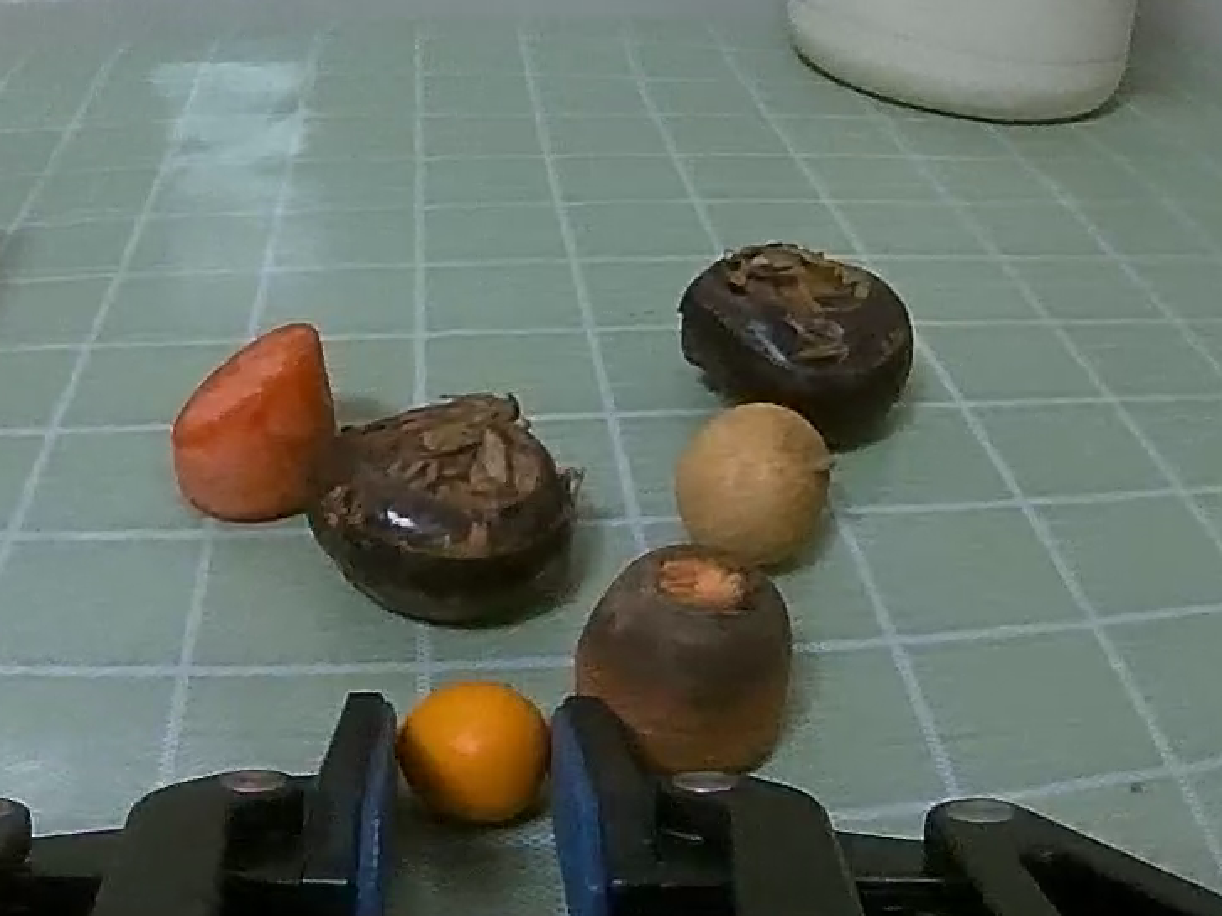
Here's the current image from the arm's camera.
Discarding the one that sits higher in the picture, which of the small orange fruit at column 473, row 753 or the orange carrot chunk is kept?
The small orange fruit.
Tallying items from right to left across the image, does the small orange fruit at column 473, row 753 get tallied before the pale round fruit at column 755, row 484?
No.
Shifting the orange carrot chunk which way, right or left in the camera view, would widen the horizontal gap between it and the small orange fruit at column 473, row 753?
Left.
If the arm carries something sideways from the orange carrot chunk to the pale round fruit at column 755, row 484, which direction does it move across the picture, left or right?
Right.
